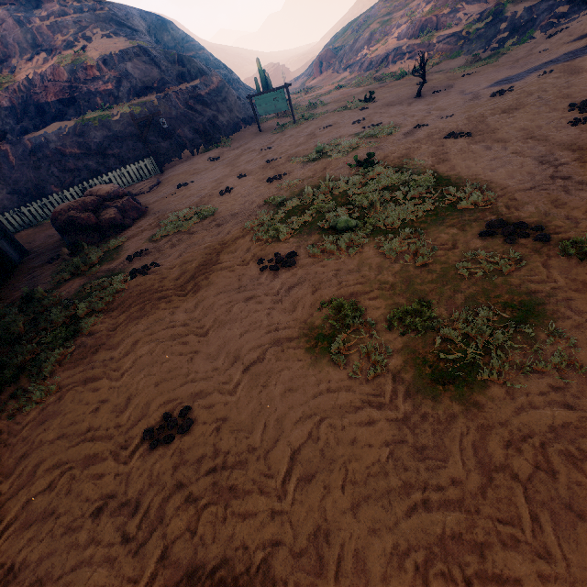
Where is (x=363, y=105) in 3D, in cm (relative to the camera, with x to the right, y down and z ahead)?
(419, -1127, 1755)

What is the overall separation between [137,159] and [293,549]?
2068 centimetres

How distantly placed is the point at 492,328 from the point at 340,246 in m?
3.06

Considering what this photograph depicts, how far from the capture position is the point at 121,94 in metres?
19.9

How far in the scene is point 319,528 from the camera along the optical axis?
250cm

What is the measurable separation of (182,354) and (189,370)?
1.30ft

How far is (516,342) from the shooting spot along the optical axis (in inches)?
130

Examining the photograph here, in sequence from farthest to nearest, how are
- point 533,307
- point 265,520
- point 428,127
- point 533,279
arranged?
point 428,127 > point 533,279 > point 533,307 > point 265,520

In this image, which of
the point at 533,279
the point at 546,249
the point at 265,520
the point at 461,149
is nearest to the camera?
the point at 265,520

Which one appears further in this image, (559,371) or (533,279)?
(533,279)

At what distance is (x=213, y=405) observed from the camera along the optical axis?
12.4 ft

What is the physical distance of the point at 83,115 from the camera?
63.9 feet

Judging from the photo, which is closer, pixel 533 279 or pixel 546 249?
pixel 533 279

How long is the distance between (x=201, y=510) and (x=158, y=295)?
4304 mm

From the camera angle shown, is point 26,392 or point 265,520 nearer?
point 265,520

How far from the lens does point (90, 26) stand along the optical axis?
81.5ft

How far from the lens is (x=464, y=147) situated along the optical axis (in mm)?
8180

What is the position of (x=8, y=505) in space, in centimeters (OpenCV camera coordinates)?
(-323, 241, 333)

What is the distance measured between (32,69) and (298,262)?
91.9 feet

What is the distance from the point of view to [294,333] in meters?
4.36

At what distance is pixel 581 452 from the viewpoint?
2.41 m

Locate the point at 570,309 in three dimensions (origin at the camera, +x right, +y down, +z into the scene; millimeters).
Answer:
(3285, 190, 3475)

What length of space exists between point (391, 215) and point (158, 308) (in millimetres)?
5123
